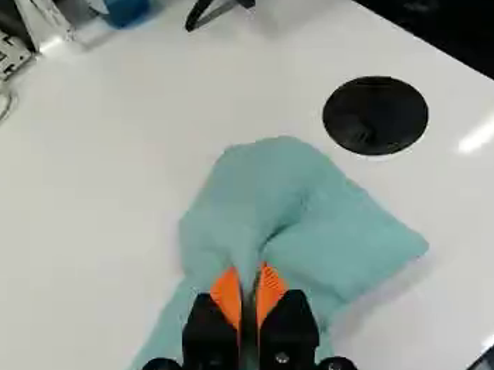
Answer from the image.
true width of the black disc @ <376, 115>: 8.9cm.
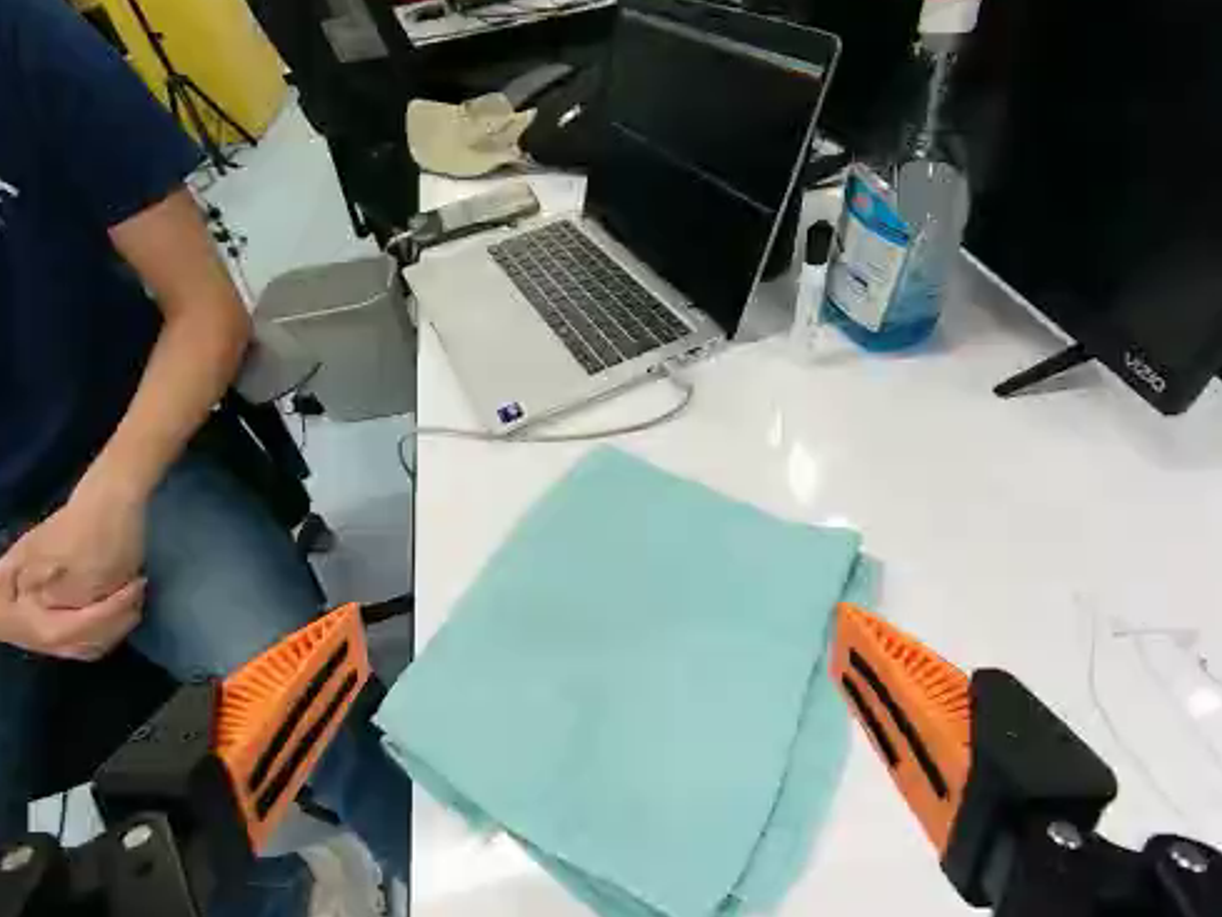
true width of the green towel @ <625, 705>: 23.1cm.
